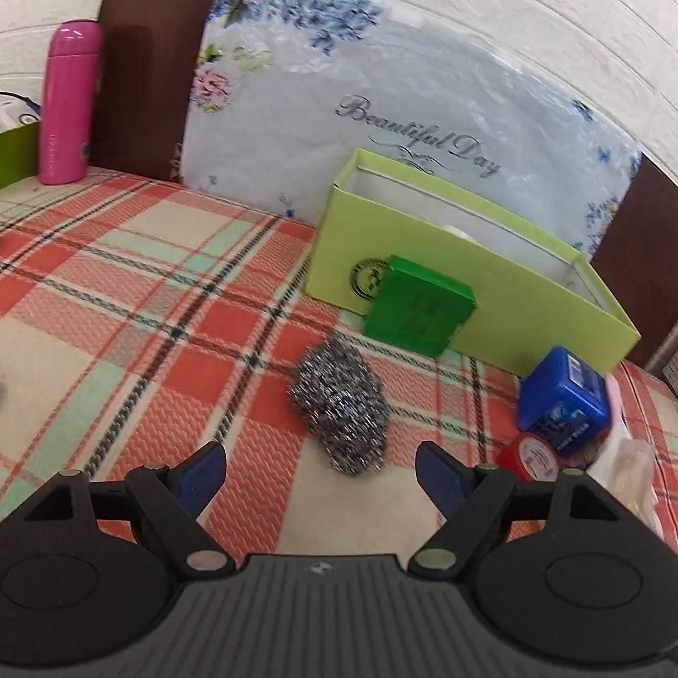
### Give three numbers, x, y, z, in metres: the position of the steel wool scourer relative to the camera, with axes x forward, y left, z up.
(0.182, -0.010, -0.028)

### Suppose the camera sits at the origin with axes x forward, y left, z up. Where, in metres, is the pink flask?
(0.284, 0.272, 0.270)

